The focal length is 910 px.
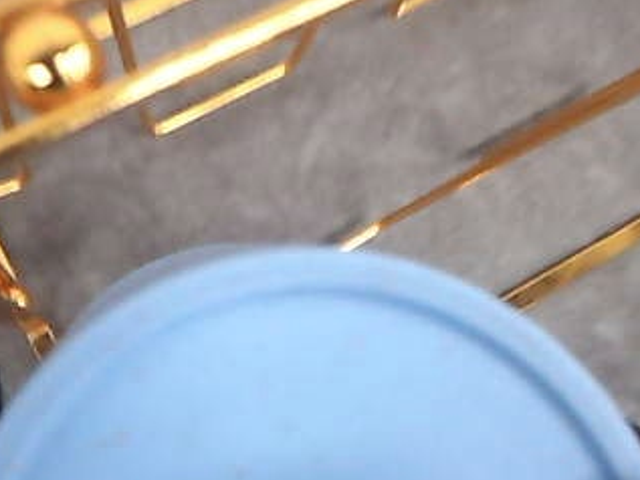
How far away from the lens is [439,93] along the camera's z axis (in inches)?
10.66

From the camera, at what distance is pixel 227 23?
263mm

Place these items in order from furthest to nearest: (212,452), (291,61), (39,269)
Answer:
(291,61) > (39,269) > (212,452)

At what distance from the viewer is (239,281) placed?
7.8 centimetres

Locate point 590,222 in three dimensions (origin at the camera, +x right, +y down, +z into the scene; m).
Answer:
(0.078, -0.005, 0.272)

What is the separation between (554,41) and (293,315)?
22.4cm

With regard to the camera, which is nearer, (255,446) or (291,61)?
(255,446)

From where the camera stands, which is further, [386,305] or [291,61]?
[291,61]

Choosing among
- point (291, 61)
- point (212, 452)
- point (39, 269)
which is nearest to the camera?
point (212, 452)

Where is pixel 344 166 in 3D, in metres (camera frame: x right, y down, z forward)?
(0.007, -0.021, 0.262)

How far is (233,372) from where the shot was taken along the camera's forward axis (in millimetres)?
77

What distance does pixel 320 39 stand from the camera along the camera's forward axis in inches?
10.53

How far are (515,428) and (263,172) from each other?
0.182 m

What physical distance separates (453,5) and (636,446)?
0.700 ft

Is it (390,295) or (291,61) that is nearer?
(390,295)

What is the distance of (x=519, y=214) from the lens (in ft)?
0.881

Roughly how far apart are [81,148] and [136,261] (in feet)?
0.116

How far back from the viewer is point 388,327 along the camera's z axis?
0.081 m

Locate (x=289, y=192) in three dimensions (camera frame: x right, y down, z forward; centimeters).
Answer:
(-0.9, -1.3, 25.8)

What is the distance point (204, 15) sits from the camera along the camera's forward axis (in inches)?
10.34

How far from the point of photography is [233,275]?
78mm

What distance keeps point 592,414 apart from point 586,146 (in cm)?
20.5

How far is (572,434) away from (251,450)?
0.028 m
